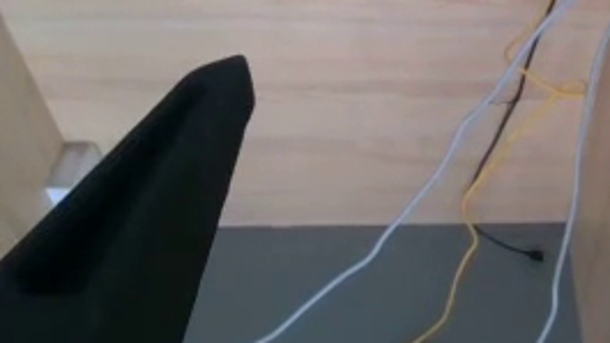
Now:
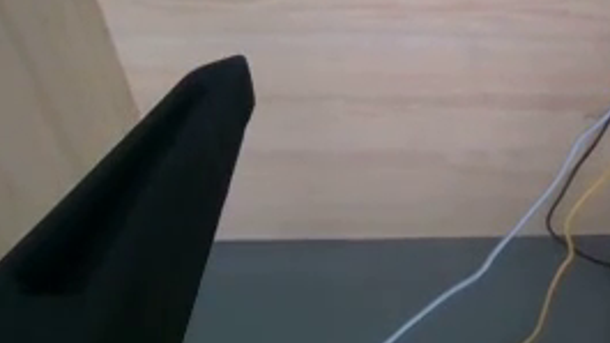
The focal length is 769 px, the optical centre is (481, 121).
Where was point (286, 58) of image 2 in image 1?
[184, 45]
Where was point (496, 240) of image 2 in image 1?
[413, 227]
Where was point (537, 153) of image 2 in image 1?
[444, 140]
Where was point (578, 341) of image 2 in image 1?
[488, 328]
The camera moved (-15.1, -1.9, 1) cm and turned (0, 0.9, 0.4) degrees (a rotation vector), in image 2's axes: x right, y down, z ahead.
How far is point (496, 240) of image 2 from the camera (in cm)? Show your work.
Match in image 1: (413, 227)
Lens distortion: small
Without the rotation = (413, 227) rotated by (0, -0.9, -0.4) degrees = (402, 228)
Disparity in x = 402 - 496 = -94 px
Pixels from centre = 402 - 481 = -79 px
Depth = (focal length · move right - pixels from centre · move ahead) / disparity = (769 · (-15.1) - (-79) · 1) / (-94) = (-11611.9 - (-79)) / (-94) = -11532.9 / (-94) = 122.7 cm
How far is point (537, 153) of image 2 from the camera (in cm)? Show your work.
Match in image 1: (444, 140)
Lens distortion: small
Without the rotation = (444, 140) rotated by (0, -0.9, -0.4) degrees = (432, 140)
Disparity in x = 432 - 537 = -105 px
Pixels from centre = 432 - 481 = -49 px
Depth = (focal length · move right - pixels from centre · move ahead) / disparity = (769 · (-15.1) - (-49) · 1) / (-105) = (-11611.9 - (-49)) / (-105) = -11562.9 / (-105) = 110.1 cm
